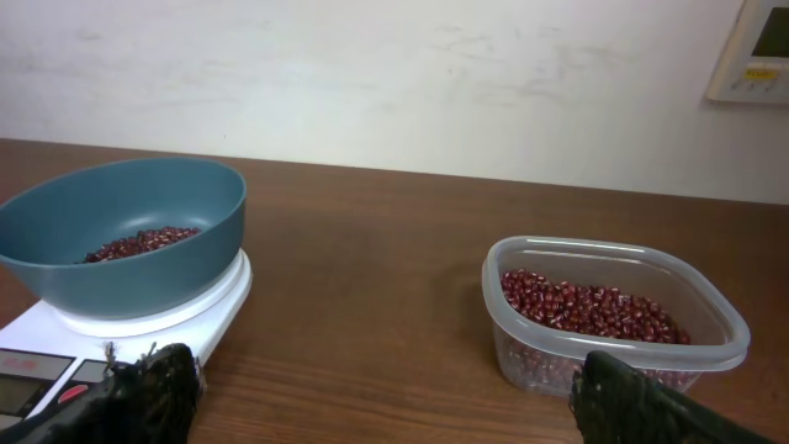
Input: does the tool need to go right to center on the scale at pixel (x=53, y=361)
[A] Yes [B] No
Output: B
Input: How far are you from the bowl at pixel (x=89, y=209)? Measure from the fingertips.
[A] 12.0 cm [B] 36.3 cm [C] 63.2 cm [D] 20.8 cm
Output: B
Input: How far must the jaws travel forward to reach the level of the scale at pixel (x=53, y=361)?
[A] 1.9 cm [B] 13.1 cm [C] 3.6 cm [D] 6.8 cm
Output: B
